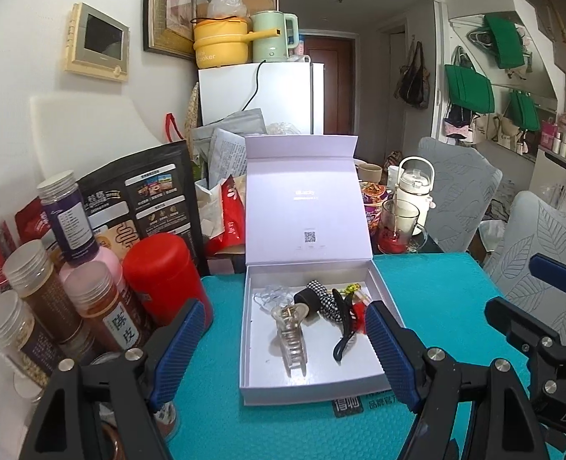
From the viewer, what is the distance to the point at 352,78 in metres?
3.284

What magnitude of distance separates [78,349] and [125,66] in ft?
1.930

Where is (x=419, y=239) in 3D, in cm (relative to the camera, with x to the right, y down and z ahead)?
(35.6, 2.3, 60.1)

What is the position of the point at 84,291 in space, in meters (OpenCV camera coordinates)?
(-0.198, 0.061, 0.193)

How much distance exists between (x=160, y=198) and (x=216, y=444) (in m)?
0.363

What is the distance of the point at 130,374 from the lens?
60mm

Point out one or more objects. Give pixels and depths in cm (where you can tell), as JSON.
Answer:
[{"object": "open pale lilac gift box", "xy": [309, 391], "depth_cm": 25.4}, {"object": "red canister", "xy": [163, 277], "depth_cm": 29.4}, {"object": "black pouch", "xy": [146, 197], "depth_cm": 35.3}, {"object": "glass mug", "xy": [398, 222]}, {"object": "black-and-white checked band", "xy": [323, 297]}]

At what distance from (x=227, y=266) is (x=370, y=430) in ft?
1.217

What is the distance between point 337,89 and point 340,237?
3741mm

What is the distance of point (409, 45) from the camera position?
1732 millimetres

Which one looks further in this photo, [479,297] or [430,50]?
[430,50]

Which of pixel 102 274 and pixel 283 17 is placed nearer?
pixel 102 274

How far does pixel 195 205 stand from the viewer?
423mm

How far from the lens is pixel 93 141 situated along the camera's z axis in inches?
14.92

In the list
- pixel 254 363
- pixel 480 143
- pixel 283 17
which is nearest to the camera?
pixel 254 363

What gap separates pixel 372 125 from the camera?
3137 mm

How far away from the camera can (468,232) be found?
656mm

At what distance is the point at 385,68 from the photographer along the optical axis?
2.510 m
